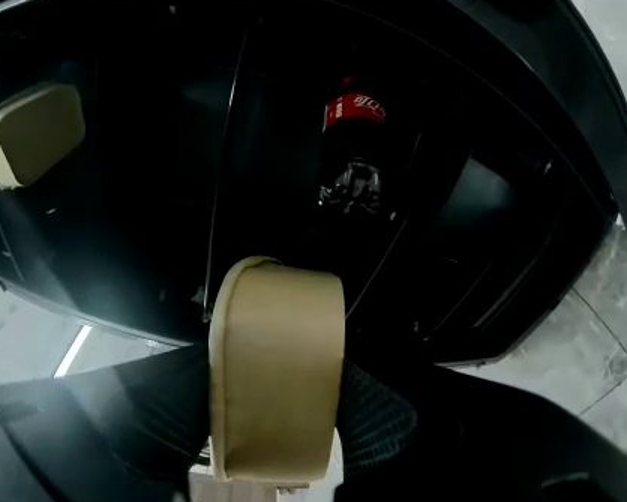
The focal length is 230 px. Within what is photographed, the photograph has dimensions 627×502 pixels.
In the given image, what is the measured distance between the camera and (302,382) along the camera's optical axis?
8.4cm

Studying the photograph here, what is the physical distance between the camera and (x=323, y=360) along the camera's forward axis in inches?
3.38

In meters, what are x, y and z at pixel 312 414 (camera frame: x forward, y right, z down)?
(0.085, 0.002, 0.069)

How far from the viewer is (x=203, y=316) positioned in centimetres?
23.4

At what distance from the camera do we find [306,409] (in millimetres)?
85

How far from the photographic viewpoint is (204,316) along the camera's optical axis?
232mm

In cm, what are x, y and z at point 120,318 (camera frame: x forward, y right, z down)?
(20.7, -22.4, 8.4)

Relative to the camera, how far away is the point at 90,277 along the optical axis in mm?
213

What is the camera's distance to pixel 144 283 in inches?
9.48

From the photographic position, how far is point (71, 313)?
0.183 meters

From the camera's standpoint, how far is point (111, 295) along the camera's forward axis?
0.216 m

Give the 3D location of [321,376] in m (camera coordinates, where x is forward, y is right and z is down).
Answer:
(0.085, 0.004, 0.050)
